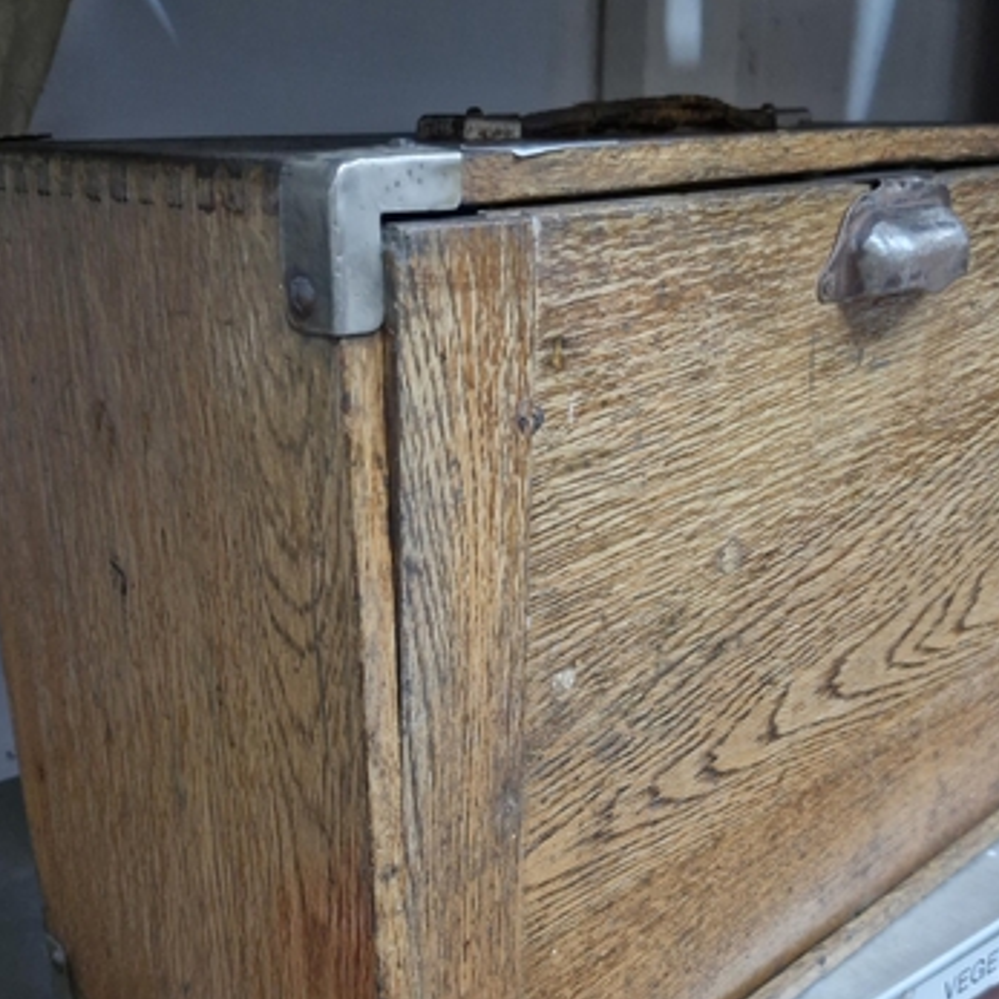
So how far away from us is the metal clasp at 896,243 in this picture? 87.5 centimeters.
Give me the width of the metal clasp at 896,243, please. 6.4 centimeters.
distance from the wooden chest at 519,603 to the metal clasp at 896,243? 23.5 centimeters.
